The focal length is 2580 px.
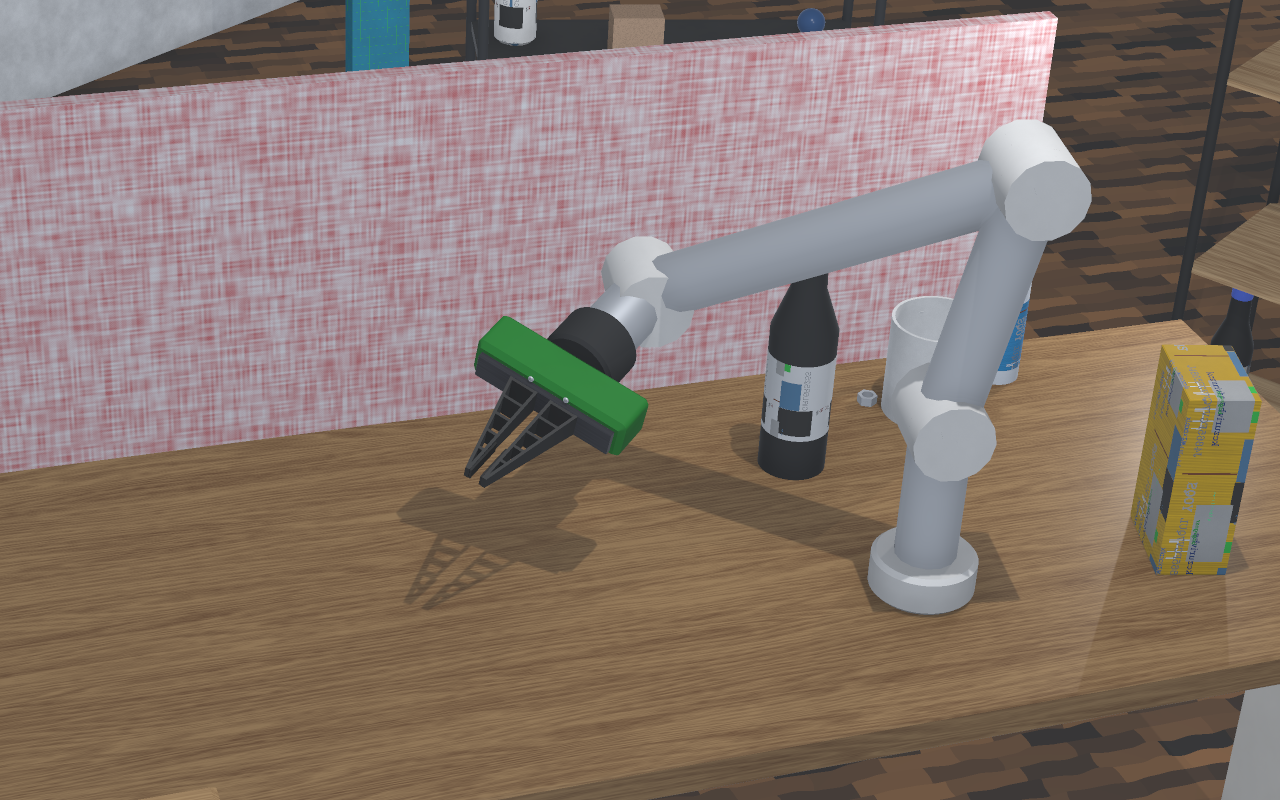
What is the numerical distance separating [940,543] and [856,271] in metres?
0.790

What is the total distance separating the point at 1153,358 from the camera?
2502 mm

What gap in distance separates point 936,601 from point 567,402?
34.1cm

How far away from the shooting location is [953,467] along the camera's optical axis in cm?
204.4

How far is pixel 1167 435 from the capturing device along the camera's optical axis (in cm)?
215.1

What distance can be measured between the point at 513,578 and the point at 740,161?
0.746m

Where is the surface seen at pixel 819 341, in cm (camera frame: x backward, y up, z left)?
(-220.7, 5.0, -15.3)

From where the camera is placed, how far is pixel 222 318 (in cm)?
260.6

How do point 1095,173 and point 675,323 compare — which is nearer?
point 675,323

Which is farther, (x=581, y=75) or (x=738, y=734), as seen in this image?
(x=581, y=75)

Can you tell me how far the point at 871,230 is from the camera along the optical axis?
6.629 feet

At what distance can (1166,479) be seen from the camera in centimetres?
215.2

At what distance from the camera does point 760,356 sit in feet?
9.371

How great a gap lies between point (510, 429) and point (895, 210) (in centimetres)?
35.1

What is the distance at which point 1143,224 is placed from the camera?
428.3cm

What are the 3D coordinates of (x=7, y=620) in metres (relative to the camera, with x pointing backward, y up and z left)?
(-2.034, -0.174, 0.498)

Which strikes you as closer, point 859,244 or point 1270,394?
point 859,244
